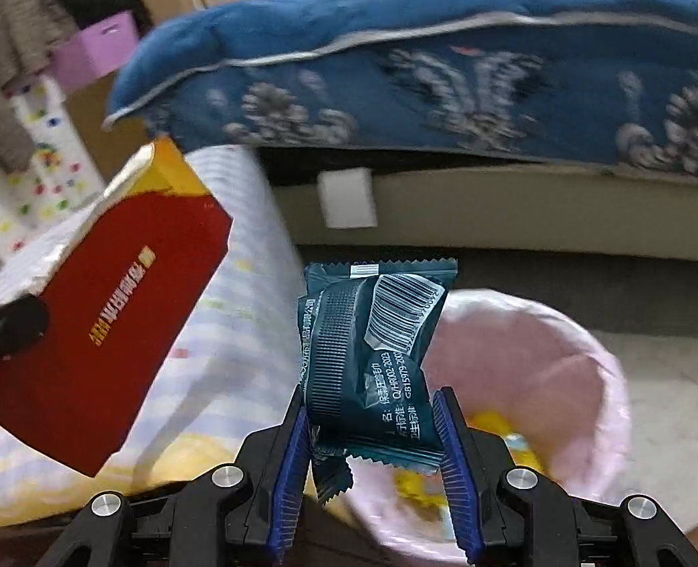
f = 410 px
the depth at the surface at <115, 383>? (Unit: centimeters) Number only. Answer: 17.1
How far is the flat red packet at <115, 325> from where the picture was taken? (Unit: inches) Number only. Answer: 6.6
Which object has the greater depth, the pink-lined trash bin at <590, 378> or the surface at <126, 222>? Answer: pink-lined trash bin at <590, 378>
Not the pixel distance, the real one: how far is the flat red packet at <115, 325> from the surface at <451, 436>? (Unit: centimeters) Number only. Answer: 15.3
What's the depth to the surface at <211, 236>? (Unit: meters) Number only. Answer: 0.207
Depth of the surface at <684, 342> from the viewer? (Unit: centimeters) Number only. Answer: 55.7
